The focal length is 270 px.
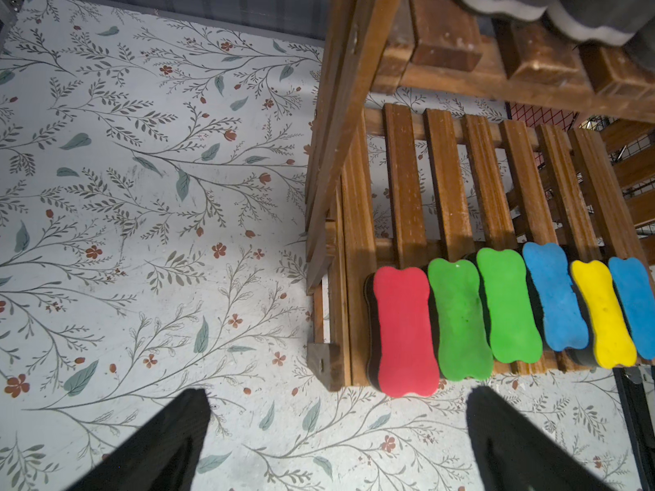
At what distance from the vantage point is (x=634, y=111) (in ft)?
0.39

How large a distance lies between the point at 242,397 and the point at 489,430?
26.4 cm

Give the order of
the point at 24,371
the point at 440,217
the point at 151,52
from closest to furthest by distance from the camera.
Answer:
1. the point at 440,217
2. the point at 24,371
3. the point at 151,52

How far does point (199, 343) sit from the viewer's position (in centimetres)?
29.4

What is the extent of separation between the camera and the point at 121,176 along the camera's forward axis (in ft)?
1.09

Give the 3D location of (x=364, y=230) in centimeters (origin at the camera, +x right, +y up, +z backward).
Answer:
(2.7, 1.0, -19.5)

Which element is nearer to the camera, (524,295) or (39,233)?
(524,295)

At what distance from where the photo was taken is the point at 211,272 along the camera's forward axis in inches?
12.47

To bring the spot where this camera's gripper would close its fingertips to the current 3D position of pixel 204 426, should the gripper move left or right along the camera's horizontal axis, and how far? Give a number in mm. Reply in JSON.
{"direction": "left", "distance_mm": 45}

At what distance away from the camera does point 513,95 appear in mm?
109

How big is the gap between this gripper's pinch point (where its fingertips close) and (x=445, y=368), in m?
0.09

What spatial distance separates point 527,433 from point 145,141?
0.43 metres

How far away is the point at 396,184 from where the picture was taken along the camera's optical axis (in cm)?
21.5

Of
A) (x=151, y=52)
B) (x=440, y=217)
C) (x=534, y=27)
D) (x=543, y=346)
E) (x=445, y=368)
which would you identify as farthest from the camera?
(x=151, y=52)

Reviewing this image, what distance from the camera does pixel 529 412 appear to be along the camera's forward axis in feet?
1.08

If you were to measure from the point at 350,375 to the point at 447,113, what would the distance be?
224 mm

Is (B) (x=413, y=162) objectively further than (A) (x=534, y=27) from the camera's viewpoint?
Yes

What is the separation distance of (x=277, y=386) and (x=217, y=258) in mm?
150

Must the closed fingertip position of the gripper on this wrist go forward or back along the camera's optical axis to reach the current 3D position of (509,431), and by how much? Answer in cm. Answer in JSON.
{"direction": "back", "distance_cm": 2.3}

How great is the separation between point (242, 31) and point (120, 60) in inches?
6.80

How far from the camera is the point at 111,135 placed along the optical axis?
34.3 cm

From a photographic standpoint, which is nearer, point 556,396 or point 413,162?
point 413,162

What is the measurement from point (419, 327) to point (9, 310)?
38.2cm

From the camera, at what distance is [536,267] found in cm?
18.8

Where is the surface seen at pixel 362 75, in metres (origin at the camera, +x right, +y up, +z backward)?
(0.012, 0.057, -0.098)

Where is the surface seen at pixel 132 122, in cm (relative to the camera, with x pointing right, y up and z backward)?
(-24.6, 14.5, -35.3)

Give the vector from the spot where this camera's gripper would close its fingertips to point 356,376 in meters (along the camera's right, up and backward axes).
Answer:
(0.015, -0.020, -0.062)
